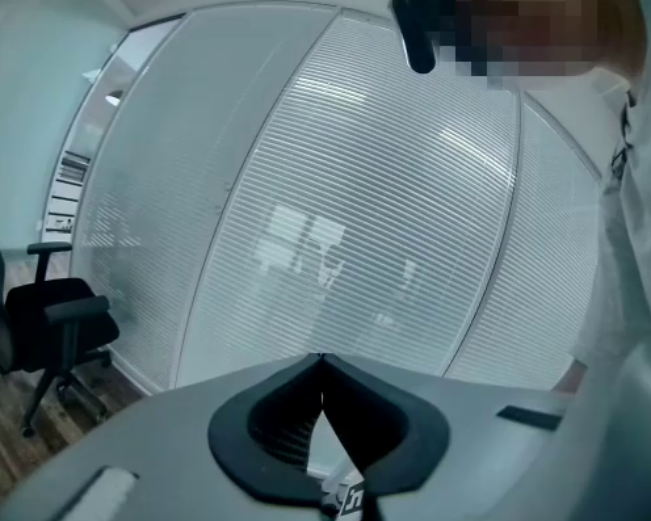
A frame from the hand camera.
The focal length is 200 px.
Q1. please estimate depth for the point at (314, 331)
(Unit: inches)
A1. I'd estimate 29.3 in.

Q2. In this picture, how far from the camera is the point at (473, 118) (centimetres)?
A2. The point at (473, 118) sits about 69.2 cm away.

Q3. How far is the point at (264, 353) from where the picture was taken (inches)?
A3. The depth is 29.5 in.

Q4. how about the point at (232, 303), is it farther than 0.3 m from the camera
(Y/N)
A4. Y.

